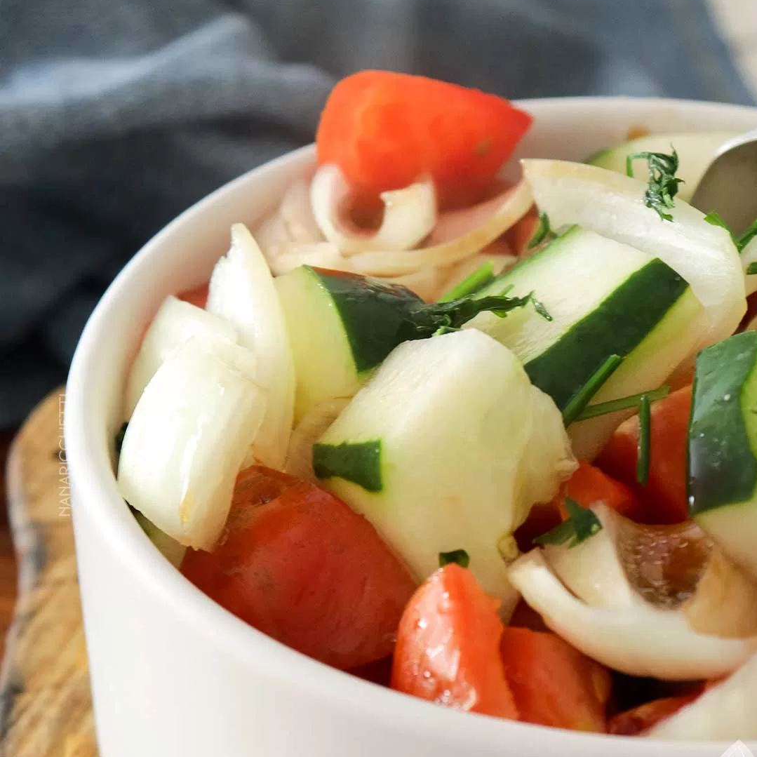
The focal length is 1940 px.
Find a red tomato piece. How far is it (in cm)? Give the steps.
Pixel: (306, 570)
Endpoints: (230, 519), (394, 633)
Apparent span = √((394 − 230)² + (633 − 519)²) = 200 px
Physical span ≈ 3.2 cm
Distance = focal length × physical span / apparent span = 1940 × 3.2 / 200 = 31.0 cm
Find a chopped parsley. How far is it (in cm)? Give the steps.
Pixel: (644, 440)
Endpoints: (642, 483), (645, 394)
Apparent span = √((645 − 642)² + (483 − 394)²) = 89 px
Physical span ≈ 1.5 cm
Distance = focal length × physical span / apparent span = 1940 × 1.5 / 89 = 32.7 cm
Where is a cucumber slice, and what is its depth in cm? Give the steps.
Pixel: (447, 454)
Endpoints: (407, 342), (505, 607)
Apparent span = √((505 − 407)² + (607 − 342)²) = 283 px
Physical span ≈ 4.5 cm
Distance = focal length × physical span / apparent span = 1940 × 4.5 / 283 = 30.8 cm
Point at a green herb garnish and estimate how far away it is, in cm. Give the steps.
Pixel: (467, 311)
Endpoints: (409, 321), (539, 299)
Apparent span = √((539 − 409)² + (321 − 299)²) = 132 px
Physical span ≈ 2.3 cm
Distance = focal length × physical span / apparent span = 1940 × 2.3 / 132 = 33.8 cm
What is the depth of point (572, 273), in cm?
33.4
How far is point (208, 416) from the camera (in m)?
0.32
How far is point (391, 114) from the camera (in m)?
0.39
